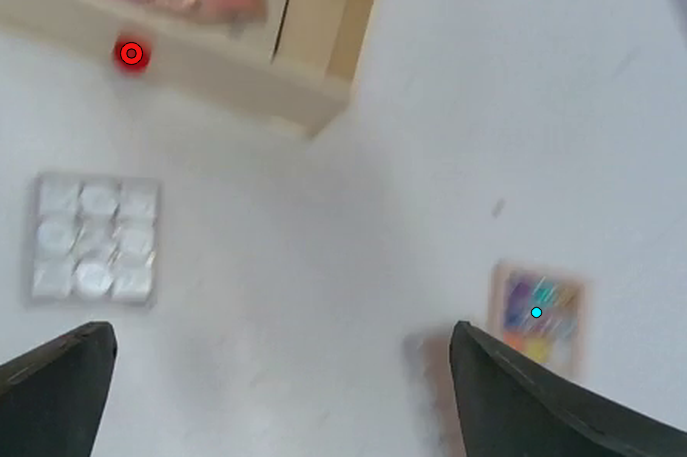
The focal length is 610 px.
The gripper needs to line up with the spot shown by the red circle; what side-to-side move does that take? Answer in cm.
Left: 8.4cm

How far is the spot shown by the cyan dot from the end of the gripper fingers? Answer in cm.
Approximately 29.4cm

